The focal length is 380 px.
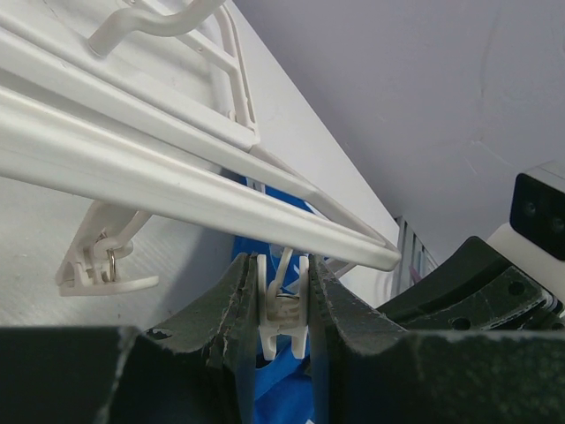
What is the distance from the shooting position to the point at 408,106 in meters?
0.587

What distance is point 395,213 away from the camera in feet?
2.253

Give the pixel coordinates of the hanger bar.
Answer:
[86,169]

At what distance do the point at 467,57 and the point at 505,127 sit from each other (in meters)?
0.116

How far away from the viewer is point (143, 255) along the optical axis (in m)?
0.272

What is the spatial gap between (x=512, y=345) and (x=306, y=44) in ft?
2.007

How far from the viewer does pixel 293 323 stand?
0.135m

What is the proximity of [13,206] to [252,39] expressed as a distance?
16.26 inches

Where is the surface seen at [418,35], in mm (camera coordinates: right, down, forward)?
(187, -241, 536)

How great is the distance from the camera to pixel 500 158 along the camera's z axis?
1.911 ft

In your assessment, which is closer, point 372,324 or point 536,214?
point 372,324

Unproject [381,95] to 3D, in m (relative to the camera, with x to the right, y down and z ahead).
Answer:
(0.150, -0.174, 0.592)

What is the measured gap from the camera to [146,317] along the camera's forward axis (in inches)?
9.99

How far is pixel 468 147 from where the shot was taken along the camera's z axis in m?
0.590

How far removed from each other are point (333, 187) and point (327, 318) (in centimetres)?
45.1

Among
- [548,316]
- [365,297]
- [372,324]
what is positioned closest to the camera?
[372,324]

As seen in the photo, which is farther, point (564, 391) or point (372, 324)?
point (372, 324)

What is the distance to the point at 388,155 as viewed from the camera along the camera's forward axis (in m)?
0.635
